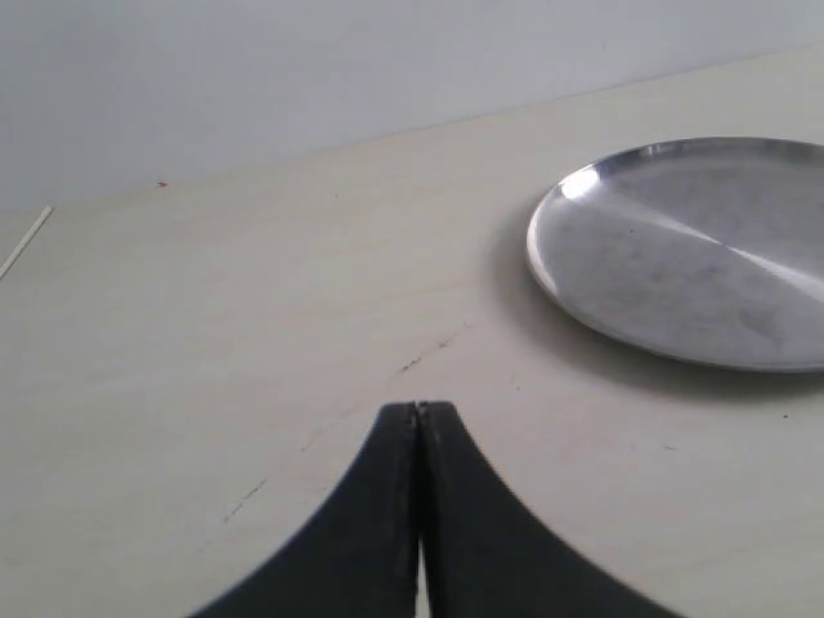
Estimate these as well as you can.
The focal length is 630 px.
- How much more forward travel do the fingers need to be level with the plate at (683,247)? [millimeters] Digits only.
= 309
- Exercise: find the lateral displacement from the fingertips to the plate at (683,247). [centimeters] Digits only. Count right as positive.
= 18.2
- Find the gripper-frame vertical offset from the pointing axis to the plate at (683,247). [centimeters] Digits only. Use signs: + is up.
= -5.8
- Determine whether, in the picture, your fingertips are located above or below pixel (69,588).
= above
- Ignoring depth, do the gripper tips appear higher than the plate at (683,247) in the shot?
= no
